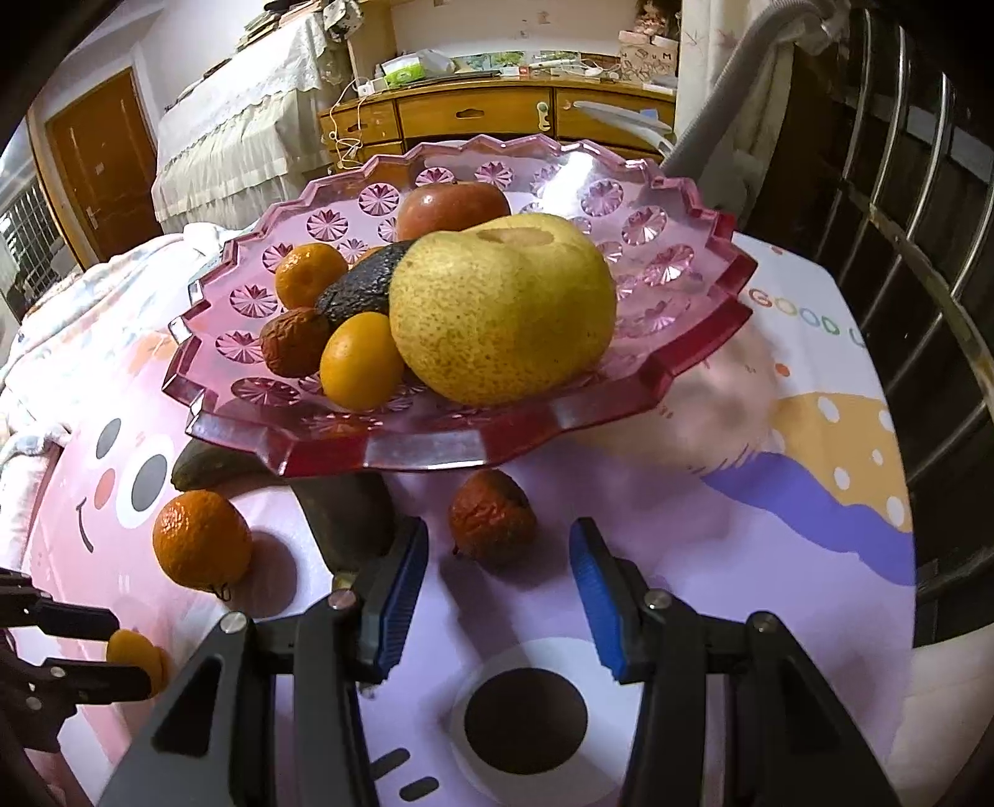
Prompt: Calling sorted(objects, key=lambda o: o.y) on pixel coordinates with y pointing down, which is first, the pear or the shrivelled red fruit at pixel (491, 516)?
Response: the pear

Prompt: Trimming the picture strip by strip from its bottom, does the pear survive longer than the shrivelled red fruit at pixel (491, 516)?
Response: yes

